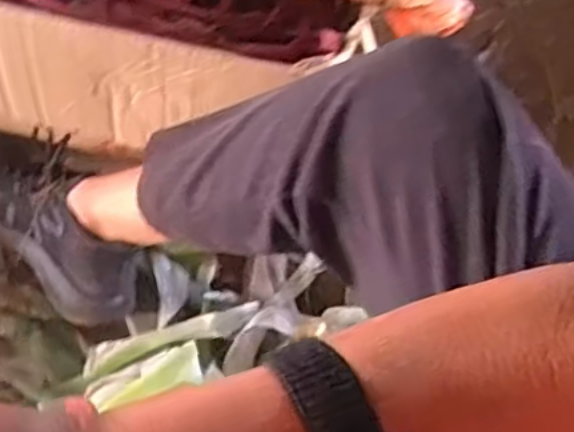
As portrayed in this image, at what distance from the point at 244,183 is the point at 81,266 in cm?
23.8

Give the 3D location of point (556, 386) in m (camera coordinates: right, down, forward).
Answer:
(0.081, 0.052, 0.242)

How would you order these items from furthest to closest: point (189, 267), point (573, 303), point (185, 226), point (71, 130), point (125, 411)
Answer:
point (189, 267) > point (71, 130) > point (185, 226) > point (573, 303) > point (125, 411)

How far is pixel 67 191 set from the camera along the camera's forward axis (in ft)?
2.29

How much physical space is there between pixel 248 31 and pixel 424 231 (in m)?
0.34

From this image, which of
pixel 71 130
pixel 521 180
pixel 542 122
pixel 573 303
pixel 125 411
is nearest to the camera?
pixel 125 411

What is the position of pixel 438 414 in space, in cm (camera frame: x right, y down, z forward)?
(4.6, 6.1, 23.9)

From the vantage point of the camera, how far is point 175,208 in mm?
596

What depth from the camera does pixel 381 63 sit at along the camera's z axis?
1.453 ft

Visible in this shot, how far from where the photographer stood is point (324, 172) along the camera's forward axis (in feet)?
1.50

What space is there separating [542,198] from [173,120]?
319 mm

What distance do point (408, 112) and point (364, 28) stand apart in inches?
8.99

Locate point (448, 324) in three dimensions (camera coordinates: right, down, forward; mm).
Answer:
(51, 35, 250)

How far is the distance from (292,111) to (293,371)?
26.4cm

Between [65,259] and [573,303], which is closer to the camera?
[573,303]

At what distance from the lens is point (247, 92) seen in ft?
1.91

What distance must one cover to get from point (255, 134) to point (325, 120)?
6.9cm

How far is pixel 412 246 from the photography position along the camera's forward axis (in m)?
0.43

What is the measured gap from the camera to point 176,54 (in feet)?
1.88

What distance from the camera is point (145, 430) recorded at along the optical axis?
0.710 ft

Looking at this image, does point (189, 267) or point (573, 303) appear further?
point (189, 267)

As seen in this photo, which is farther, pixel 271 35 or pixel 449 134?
pixel 271 35

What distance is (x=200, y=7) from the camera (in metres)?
0.74
